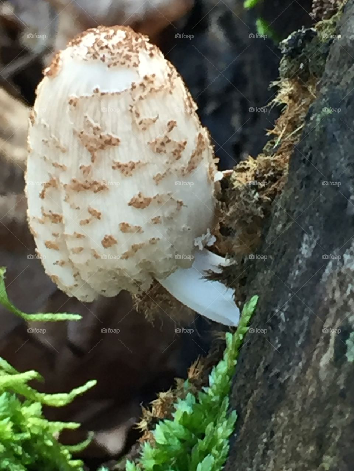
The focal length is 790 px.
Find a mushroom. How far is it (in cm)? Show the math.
Pixel: (122, 174)
Edges: (85, 33), (193, 309)
Apparent size = sqrt((193 - 85)**2 + (309 - 33)**2) = 296 px
Actual size ~ 3.0 cm
Depth = focal length * actual size / apparent size = 790 * 3.0 / 296 = 8.0 cm
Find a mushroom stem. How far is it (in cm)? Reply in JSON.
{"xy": [203, 289], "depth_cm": 9.2}
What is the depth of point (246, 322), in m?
0.076
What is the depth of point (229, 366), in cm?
7.7
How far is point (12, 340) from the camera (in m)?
0.122
